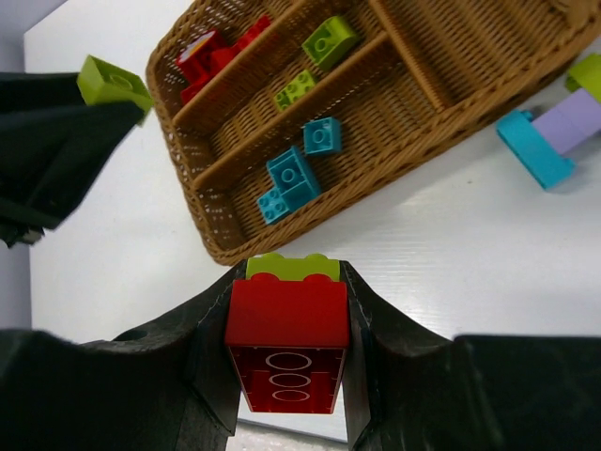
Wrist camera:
**Report the depth value at point x=395, y=85. (Unit: cm)**
35.3 centimetres

**Range to point x=327, y=223? (Unit: cm)**
39.5 centimetres

**how far between point x=577, y=164 and point x=476, y=61
(Unit: cm)**
11.9 centimetres

